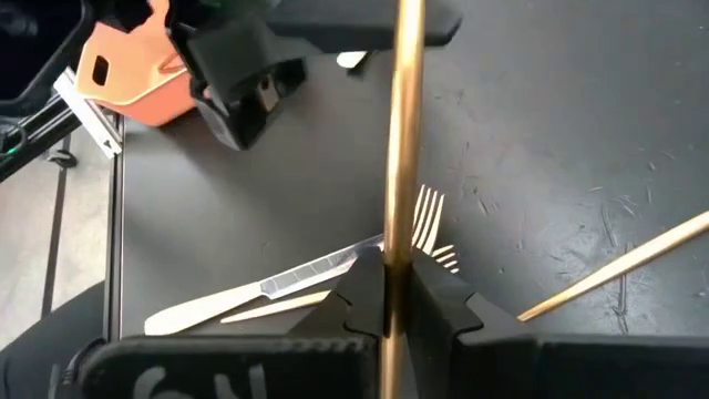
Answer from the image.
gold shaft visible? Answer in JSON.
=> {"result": true}
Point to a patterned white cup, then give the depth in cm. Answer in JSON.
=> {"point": null, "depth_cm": null}
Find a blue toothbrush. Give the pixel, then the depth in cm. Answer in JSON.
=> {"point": null, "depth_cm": null}
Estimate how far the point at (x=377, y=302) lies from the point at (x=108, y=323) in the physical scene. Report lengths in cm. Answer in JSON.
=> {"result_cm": 36.1}
